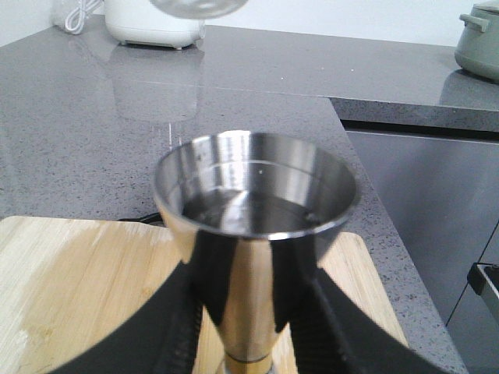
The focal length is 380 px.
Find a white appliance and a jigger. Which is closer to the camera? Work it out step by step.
White appliance: pixel (134, 21), depth ≈ 80.6 cm
Jigger: pixel (255, 204), depth ≈ 11.4 cm
Comparison: 11.4 < 80.6
Answer: jigger
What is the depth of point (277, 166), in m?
0.111
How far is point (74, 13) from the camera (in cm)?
90.5
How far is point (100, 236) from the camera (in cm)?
28.3
